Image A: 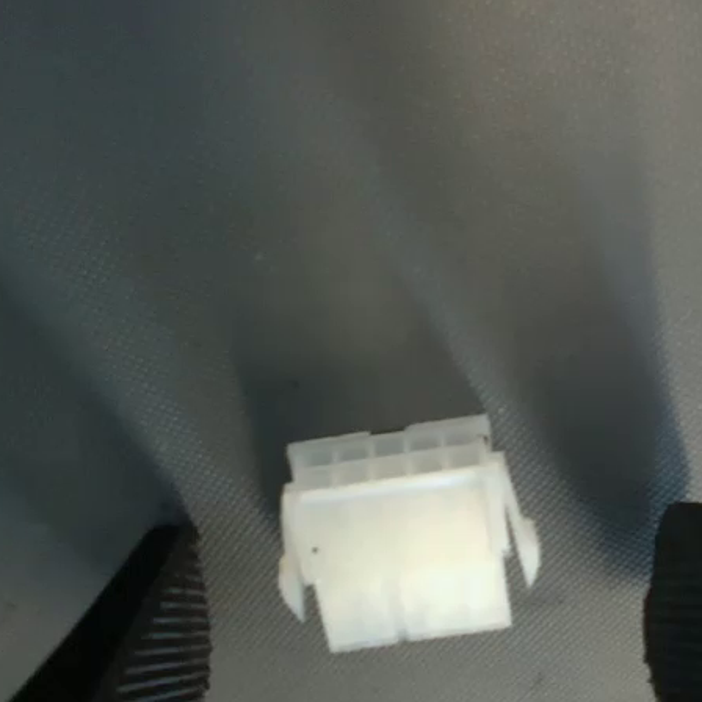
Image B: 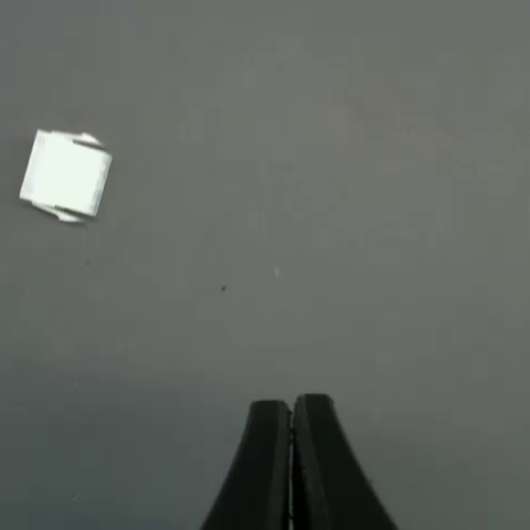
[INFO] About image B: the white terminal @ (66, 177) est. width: 2.7 centimetres
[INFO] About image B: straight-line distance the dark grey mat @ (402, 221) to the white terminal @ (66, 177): 12.0 centimetres
